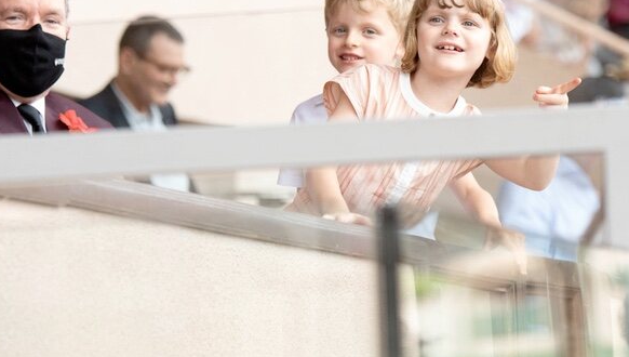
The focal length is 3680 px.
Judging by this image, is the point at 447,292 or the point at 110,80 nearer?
the point at 447,292

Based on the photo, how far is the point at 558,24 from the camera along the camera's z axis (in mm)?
8975

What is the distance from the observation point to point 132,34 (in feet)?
27.0

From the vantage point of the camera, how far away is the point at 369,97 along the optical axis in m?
6.48

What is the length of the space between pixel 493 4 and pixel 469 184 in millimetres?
2724

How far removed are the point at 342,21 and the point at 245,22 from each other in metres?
0.99

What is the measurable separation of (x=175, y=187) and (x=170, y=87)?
4.28 metres

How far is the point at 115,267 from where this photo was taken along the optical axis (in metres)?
4.18

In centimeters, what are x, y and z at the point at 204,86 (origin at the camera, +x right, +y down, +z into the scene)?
(-26, -22, 867)

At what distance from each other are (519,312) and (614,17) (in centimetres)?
478

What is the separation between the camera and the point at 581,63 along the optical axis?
30.2ft

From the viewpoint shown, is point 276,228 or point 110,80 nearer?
point 276,228

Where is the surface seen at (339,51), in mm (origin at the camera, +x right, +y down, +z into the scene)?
(52, -258, 7496)

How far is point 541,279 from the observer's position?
406cm

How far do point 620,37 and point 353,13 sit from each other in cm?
158

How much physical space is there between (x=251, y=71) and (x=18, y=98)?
1.72 meters

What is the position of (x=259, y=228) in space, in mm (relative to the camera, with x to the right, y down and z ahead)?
(-60, 56, 4082)

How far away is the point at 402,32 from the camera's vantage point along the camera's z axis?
278 inches

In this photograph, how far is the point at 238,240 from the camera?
4106mm

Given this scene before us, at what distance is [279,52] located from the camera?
332 inches

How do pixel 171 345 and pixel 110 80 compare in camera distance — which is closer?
pixel 171 345
